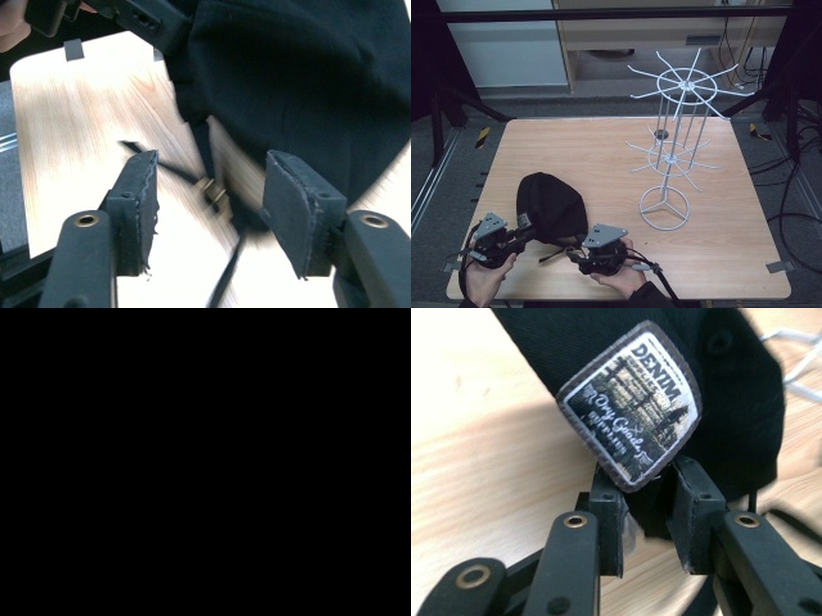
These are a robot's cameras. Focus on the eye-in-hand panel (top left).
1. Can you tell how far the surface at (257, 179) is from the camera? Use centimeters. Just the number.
19.8
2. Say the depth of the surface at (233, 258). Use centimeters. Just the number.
16.0
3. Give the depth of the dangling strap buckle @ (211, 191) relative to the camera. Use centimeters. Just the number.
19.2
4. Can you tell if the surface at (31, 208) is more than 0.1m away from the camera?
yes
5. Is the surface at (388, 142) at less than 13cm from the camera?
no
